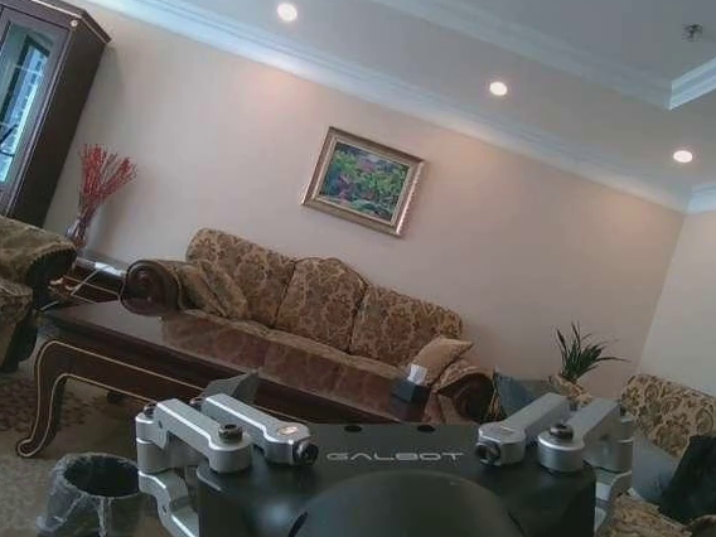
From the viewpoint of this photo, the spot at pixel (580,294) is 388.5 centimeters away.
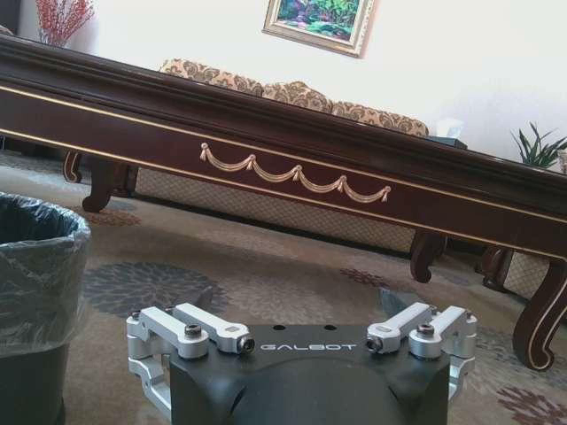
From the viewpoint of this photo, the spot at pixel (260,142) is 78.7 centimeters away.
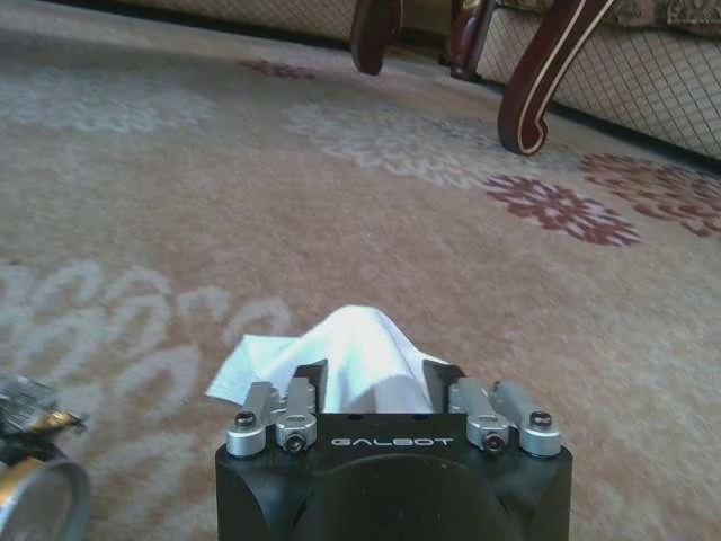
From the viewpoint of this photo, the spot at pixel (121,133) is 51.9 centimeters away.
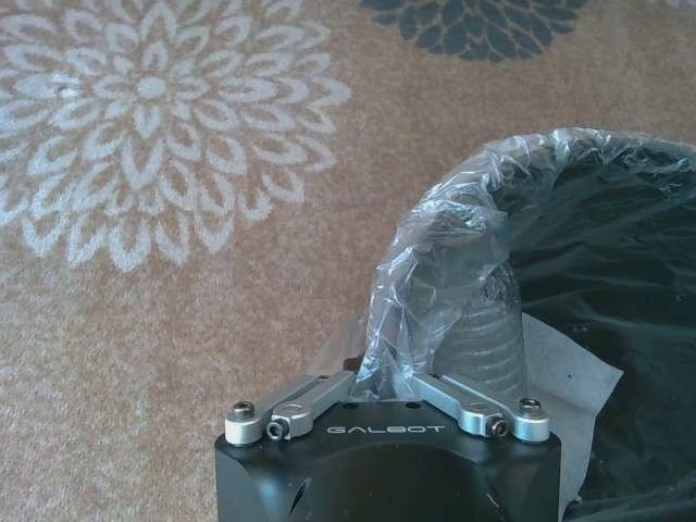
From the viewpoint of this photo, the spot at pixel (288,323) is 41.4 centimeters away.
